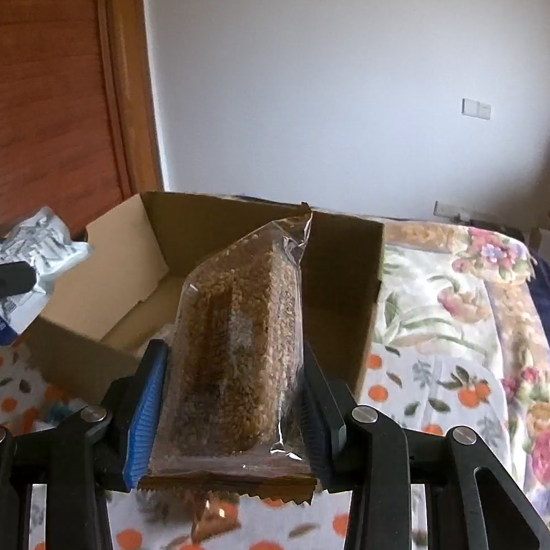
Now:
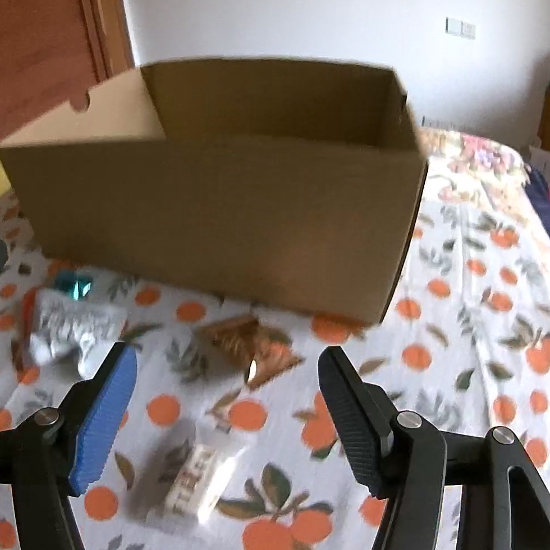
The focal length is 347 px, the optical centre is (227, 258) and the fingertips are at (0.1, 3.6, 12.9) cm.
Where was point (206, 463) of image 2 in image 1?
out of view
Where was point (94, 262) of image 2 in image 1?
[84, 397]
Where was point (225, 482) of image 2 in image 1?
out of view
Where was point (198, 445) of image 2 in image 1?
out of view
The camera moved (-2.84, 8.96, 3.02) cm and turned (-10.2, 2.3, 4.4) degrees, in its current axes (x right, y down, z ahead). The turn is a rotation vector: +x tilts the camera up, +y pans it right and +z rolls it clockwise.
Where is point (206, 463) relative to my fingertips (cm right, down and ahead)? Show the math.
Match in image 1: out of view, so can't triangulate
Depth by eye ≈ 14.9 cm
Right of the camera ≈ -1.0 cm
Down from the camera ≈ 10.1 cm
From the fingertips = (right, down, depth) − fingertips = (-1.0, 10.1, 14.9) − (0.1, 3.6, 12.9) = (-1.1, 6.5, 2.0) cm
Between the fingers? no
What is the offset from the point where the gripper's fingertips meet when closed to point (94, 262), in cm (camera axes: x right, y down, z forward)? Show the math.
Match in image 1: (84, 397)
Lens distortion: too large to triangulate
Depth by eye ≈ 28.0 cm
Right of the camera ≈ -11.3 cm
Down from the camera ≈ 0.3 cm
From the fingertips = (right, down, depth) − fingertips = (-11.3, 0.3, 28.0) − (0.1, 3.6, 12.9) = (-11.4, -3.3, 15.1) cm
Between the fingers? no
